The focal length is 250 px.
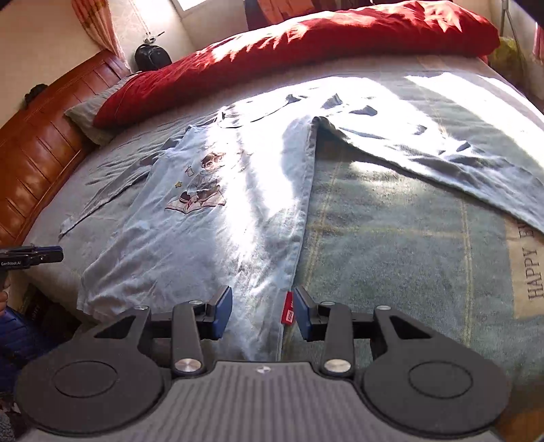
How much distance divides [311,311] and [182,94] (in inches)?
38.88

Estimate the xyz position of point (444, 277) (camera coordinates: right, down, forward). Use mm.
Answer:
(158, 38, 181)

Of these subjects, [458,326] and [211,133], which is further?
[211,133]

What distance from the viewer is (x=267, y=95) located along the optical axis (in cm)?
57.7

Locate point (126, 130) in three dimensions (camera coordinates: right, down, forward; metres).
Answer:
(-0.698, -0.525, 1.063)

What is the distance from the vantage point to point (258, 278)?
0.252 metres

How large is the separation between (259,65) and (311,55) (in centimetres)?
16.9

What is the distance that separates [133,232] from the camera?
0.392 m

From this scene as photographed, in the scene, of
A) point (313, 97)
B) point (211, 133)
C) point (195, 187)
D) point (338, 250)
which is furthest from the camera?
point (211, 133)

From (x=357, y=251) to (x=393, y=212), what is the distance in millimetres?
61

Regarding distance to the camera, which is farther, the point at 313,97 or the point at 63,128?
the point at 63,128

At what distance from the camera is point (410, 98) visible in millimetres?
363

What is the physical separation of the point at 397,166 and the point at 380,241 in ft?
0.366

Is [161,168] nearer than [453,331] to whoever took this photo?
No

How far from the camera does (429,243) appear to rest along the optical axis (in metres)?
0.204

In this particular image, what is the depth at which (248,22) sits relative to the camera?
4.705 ft

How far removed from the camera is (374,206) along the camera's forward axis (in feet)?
0.834

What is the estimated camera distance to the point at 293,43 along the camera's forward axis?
0.600 metres

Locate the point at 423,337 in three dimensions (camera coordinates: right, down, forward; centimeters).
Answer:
(5.1, 3.3, 6.6)

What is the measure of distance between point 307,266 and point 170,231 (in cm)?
21.2

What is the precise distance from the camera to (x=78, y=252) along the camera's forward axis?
1.492 feet

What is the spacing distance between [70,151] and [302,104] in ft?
4.670

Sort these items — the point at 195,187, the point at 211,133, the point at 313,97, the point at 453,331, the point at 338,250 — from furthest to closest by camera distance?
the point at 211,133 → the point at 313,97 → the point at 195,187 → the point at 338,250 → the point at 453,331
